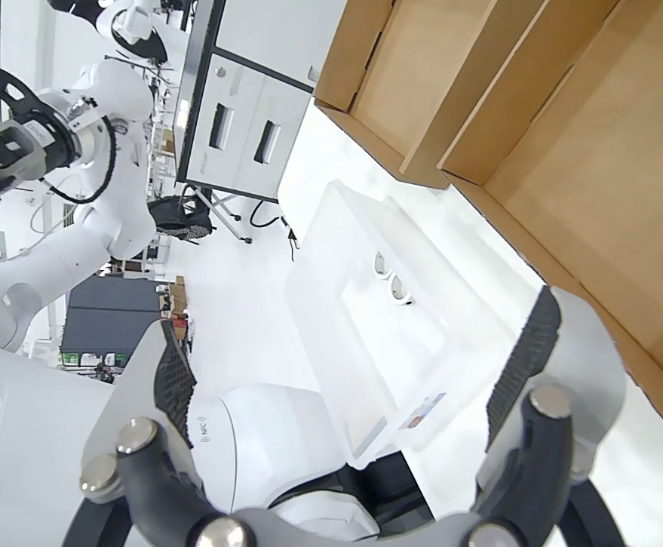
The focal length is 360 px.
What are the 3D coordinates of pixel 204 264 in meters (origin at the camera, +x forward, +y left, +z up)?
(3.962, 1.368, 0.080)

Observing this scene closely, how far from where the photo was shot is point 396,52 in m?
0.552

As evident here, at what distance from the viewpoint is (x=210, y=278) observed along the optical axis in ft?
12.407

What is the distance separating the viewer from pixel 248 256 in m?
3.010

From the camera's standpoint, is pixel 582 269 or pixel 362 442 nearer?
pixel 582 269

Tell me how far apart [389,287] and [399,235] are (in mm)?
93

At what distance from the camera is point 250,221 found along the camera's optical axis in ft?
9.092

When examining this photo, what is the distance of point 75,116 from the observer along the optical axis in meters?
0.390

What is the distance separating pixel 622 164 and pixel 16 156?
20.32 inches

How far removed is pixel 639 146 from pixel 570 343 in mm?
281

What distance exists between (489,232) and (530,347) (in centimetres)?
31.7

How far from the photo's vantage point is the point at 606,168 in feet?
0.898

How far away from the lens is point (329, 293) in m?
0.584

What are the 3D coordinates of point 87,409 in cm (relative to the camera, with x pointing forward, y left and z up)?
(42.1, 28.3, -15.7)

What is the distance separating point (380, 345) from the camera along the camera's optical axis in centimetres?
50.0

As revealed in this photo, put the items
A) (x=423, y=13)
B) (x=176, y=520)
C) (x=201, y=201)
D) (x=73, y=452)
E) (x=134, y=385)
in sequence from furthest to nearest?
(x=201, y=201)
(x=423, y=13)
(x=73, y=452)
(x=134, y=385)
(x=176, y=520)

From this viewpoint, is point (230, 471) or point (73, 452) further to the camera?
point (230, 471)

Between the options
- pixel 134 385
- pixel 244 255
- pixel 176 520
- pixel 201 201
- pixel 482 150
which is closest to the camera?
pixel 176 520

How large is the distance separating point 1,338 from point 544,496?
2.238 feet

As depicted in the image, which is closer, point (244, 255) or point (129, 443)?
point (129, 443)

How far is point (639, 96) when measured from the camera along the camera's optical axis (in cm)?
25.8

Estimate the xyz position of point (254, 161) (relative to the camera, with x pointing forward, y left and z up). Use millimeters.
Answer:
(1097, 231, 320)

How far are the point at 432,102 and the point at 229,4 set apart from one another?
2.054 ft
